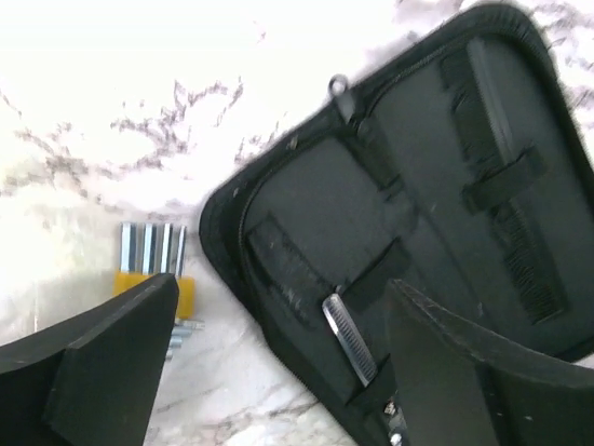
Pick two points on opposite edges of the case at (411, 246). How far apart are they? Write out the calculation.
True span ~ 18.9 cm
Edges: (266, 338), (580, 141)
Span in pixels = sqrt((580 - 266)**2 + (338 - 141)**2) = 371 px
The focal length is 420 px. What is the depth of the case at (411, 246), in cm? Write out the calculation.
Distance from the camera = focal length * true span / span in pixels = 420 * 18.9 / 371 = 21.4 cm
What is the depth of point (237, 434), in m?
0.21
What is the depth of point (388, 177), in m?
0.22
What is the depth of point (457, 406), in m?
0.08
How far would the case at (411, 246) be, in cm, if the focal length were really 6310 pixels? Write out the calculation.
Distance from the camera = focal length * true span / span in pixels = 6310 * 18.9 / 371 = 321.5 cm
